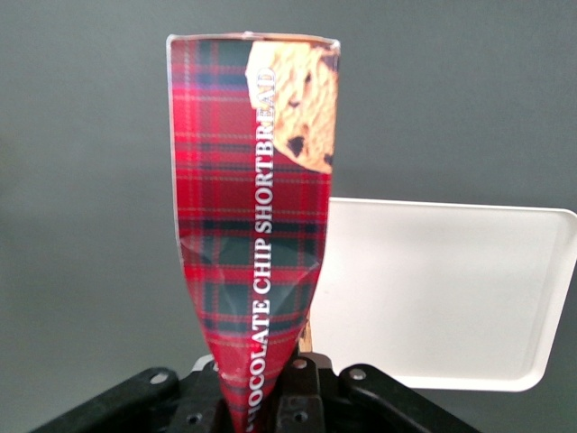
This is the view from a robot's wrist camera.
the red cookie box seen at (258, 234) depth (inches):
3
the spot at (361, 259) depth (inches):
18
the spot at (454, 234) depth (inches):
17
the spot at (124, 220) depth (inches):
17
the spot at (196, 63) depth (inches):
3
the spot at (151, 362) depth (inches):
20
